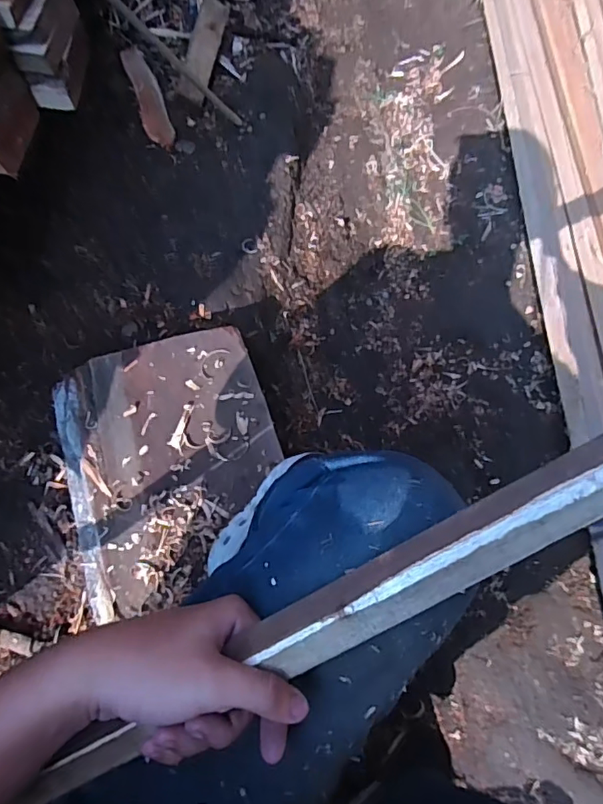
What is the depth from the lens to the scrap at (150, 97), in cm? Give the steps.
Edges: (130, 47), (165, 148)
Real size across the view ≈ 22.0 cm
Apparent size = √((165 - 130)² + (148 - 47)²) = 107 px
Focal length ≈ 520 px
Distance from the camera = focal length · real size / apparent size = 520 · 22.0 / 107 = 106.9 cm
